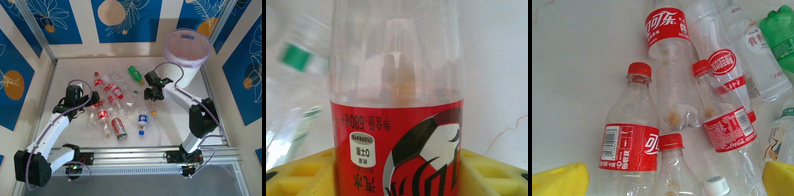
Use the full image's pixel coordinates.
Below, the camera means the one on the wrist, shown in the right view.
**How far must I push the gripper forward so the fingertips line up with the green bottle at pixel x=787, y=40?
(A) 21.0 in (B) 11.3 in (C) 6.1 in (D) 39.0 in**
B

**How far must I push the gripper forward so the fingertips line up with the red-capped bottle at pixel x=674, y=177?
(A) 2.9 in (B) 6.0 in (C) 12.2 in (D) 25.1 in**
A

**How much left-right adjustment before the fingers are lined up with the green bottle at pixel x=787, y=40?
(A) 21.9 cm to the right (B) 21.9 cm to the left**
A

